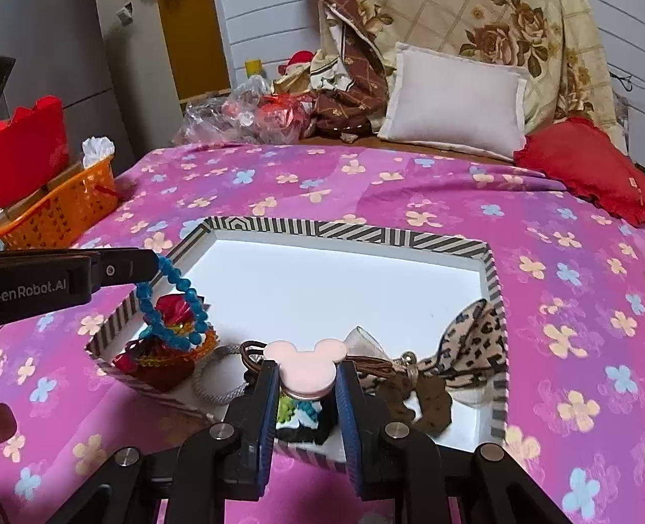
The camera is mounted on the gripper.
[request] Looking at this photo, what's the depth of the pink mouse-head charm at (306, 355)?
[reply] 5.1 inches
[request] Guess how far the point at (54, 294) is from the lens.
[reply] 3.1 inches
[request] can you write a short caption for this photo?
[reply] a robot gripper reaches into a tray of hair accessories and a bracelet on a flowery bed.
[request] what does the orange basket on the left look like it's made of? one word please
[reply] plastic
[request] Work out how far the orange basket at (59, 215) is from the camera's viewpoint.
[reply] 17.5 inches
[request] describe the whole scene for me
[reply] a shallow white tray with a black and white patterned rim sits on a purple flowered sheet, holding hair accessories and other small items. dark gripper jaws come in from the bottom around a pink mouse-head shape, and another gripper on the left is by a blue beaded bracelet. behind the tray are a white pillow, a red cushion, some plastic bags and a floral cloth.
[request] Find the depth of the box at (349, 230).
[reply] 12.8 inches
